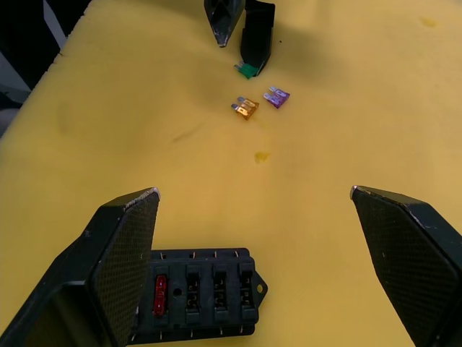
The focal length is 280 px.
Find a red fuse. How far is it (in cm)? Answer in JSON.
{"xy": [159, 295], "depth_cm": 14.2}
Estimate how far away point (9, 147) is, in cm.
19.1
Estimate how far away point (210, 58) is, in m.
0.25
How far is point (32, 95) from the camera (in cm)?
21.0
